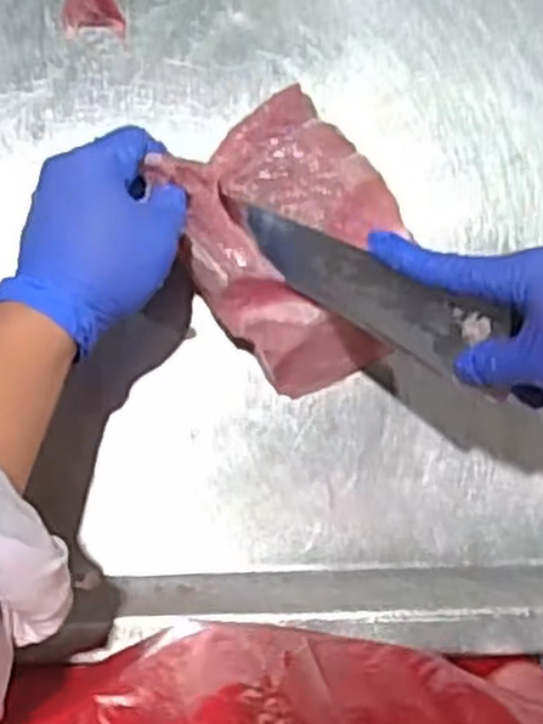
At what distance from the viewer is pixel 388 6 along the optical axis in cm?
61.2

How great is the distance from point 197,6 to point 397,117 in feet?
0.479

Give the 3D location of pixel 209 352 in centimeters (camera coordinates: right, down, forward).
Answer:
(-3.9, -0.5, 57.6)

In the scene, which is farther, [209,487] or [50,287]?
[209,487]

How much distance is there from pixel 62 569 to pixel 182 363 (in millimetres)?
216

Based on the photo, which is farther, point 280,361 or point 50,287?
point 280,361

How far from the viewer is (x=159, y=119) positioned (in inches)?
23.24

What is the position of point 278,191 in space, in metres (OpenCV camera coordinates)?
(0.003, -0.096, 0.533)

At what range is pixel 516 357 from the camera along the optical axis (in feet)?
1.477

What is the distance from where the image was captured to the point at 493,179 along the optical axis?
600mm

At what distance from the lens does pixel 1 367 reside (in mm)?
409

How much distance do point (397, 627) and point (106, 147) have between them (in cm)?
31.4

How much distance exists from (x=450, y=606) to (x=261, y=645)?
18.8 cm

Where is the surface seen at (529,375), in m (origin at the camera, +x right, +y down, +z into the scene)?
(0.118, 0.007, 0.446)

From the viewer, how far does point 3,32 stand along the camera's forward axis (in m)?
0.590

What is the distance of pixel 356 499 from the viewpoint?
57.1 centimetres

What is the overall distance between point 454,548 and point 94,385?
9.46 inches

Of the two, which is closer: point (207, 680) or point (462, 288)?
point (207, 680)

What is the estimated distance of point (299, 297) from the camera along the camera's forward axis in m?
0.530

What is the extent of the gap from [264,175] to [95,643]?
0.288 meters

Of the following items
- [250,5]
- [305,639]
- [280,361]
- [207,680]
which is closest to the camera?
[207,680]

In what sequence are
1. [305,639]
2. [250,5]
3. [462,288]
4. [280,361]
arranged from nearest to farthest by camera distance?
1. [305,639]
2. [462,288]
3. [280,361]
4. [250,5]

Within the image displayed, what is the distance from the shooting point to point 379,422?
1.897 feet
